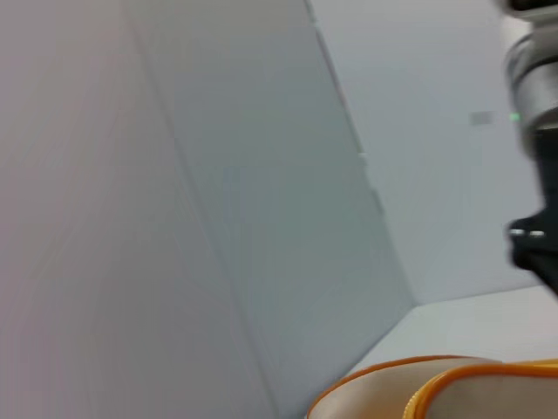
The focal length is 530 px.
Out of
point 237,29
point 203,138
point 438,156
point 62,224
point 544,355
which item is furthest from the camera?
point 438,156

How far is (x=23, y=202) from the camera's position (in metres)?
0.432

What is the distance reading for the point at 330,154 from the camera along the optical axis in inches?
31.81

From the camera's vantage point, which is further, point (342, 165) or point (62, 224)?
point (342, 165)

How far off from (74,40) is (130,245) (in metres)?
0.205

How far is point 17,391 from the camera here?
0.390 meters

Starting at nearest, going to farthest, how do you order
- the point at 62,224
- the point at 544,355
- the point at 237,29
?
the point at 62,224 < the point at 544,355 < the point at 237,29

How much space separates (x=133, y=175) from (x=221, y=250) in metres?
0.127

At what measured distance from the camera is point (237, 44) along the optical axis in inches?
27.91

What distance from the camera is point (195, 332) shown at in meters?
0.525

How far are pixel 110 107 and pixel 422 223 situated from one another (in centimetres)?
51.9

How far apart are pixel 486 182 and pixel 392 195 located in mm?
143

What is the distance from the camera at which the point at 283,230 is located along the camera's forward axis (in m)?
0.673

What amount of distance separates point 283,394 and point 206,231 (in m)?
0.201

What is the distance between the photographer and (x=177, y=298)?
519 mm

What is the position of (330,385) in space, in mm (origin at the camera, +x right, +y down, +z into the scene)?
(70, 212, 654)

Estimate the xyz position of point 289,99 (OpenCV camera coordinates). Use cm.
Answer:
(2.3, -16.3, 76.6)

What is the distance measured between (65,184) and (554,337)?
1.693ft

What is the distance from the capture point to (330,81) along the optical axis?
87.1 centimetres

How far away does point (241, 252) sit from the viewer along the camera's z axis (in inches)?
23.77

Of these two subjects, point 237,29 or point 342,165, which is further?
point 342,165

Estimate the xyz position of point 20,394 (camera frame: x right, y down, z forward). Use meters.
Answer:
(-0.184, 0.134, 0.391)

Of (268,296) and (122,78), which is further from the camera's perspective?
(268,296)
